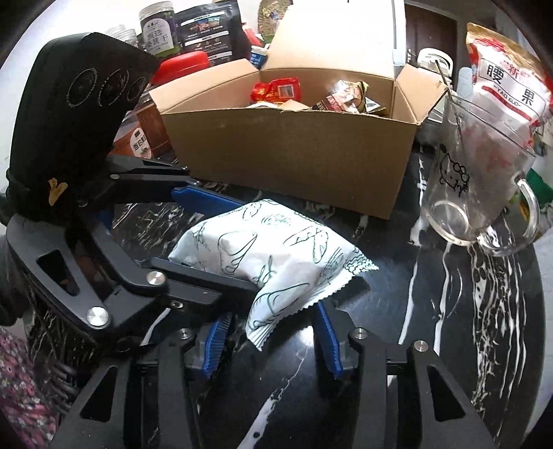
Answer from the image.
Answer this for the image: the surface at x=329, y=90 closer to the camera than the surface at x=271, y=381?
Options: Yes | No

No

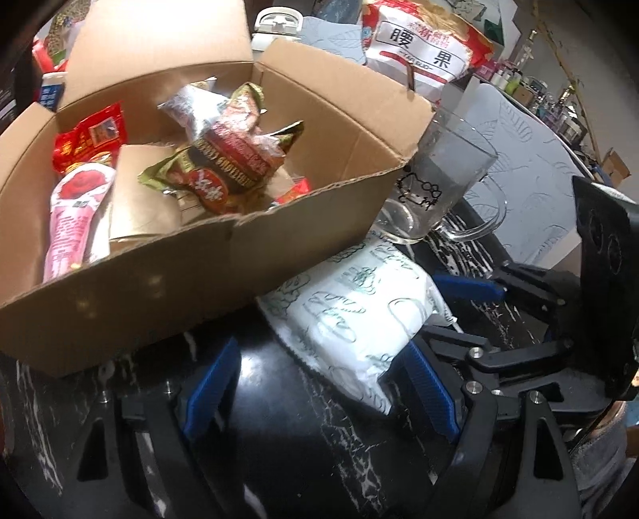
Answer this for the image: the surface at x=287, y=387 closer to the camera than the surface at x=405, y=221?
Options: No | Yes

Yes

